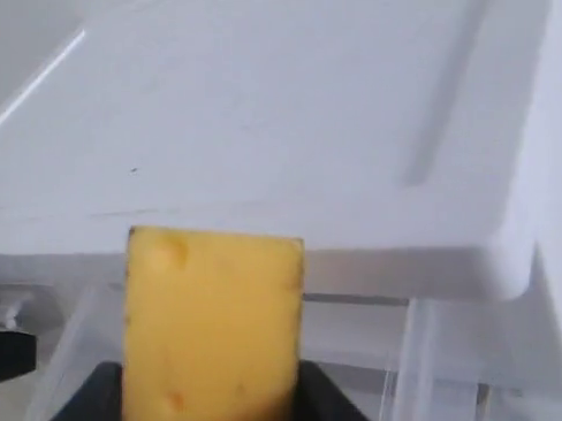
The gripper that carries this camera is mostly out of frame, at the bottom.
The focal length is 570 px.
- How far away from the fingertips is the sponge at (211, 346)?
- 24 millimetres
